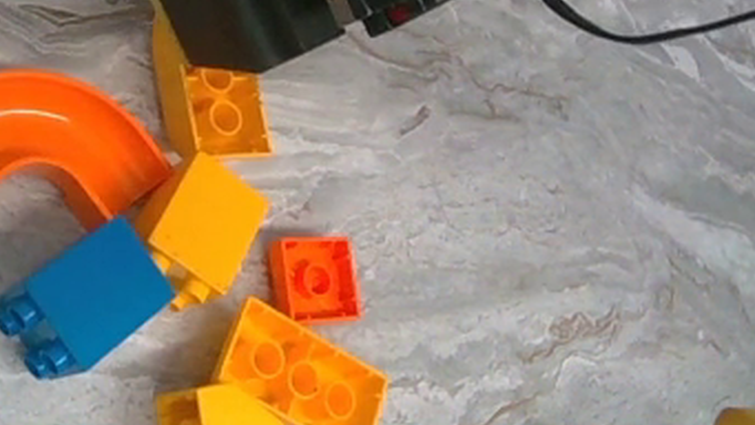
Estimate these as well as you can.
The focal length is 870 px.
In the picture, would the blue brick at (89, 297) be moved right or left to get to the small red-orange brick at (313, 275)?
right
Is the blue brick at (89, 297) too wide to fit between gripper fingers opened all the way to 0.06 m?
No.
